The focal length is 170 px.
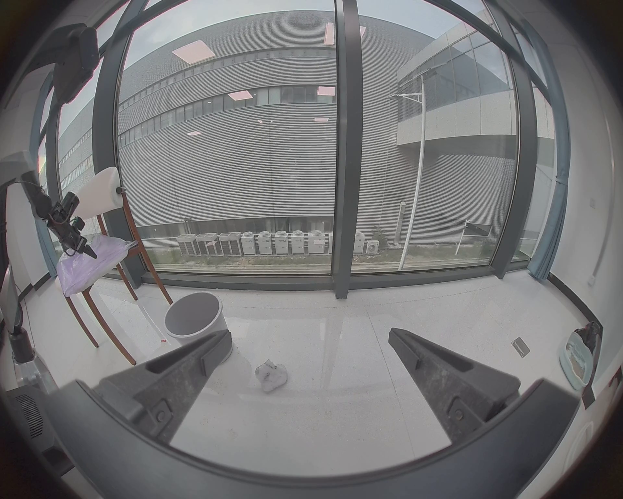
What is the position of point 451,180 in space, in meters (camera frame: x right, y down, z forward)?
(0.830, -0.408, 0.771)

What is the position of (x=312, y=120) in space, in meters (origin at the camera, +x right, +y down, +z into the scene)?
(0.009, -0.590, 0.653)

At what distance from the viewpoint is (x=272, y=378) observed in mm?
499

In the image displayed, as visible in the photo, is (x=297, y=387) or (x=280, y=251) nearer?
(x=297, y=387)

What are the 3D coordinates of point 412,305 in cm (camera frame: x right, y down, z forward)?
(56.3, 30.5, 81.7)

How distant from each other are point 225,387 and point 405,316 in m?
0.853

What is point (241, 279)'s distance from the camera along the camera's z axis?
95.9 cm

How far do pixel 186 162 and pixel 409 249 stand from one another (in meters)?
1.366

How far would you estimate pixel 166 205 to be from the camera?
79.0 centimetres

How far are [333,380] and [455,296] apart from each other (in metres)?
0.918

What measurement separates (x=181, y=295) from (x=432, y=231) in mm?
1618

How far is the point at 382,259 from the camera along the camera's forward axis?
971 mm

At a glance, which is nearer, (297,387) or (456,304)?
(297,387)

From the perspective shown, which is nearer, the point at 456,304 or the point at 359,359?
the point at 359,359

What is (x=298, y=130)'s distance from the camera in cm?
67.5

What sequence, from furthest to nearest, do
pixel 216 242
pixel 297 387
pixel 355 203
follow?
1. pixel 216 242
2. pixel 355 203
3. pixel 297 387

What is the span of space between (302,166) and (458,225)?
3.464 feet

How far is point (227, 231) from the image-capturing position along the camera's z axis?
87.2cm

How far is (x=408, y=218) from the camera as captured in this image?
0.869 meters

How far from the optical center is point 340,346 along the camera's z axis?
633mm

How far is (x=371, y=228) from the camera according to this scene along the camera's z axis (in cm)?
88.9

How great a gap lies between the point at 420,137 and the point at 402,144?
11.3 cm

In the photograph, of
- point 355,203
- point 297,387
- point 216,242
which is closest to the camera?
point 297,387
